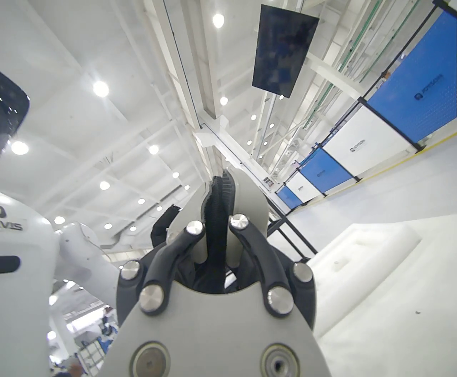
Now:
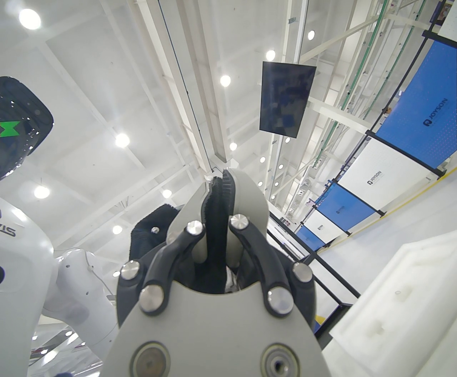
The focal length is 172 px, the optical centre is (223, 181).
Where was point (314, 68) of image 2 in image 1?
[317, 19]
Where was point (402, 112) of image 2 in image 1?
[399, 81]
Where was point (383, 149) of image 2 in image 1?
[371, 118]
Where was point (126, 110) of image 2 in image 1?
[101, 53]
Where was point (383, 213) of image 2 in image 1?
[359, 179]
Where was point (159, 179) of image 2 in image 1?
[144, 134]
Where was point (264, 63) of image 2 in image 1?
[263, 6]
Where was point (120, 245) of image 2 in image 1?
[110, 199]
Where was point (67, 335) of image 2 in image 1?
[65, 281]
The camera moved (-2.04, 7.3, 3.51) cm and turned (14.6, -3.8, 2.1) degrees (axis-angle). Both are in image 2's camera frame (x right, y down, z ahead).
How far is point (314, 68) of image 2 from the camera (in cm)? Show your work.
Same point in image 1: (317, 19)
Lens distortion: too large to triangulate
Depth ≈ 244.7 cm
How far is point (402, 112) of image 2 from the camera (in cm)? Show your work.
Same point in image 1: (399, 81)
Lens distortion: too large to triangulate
Depth ≈ 224.6 cm
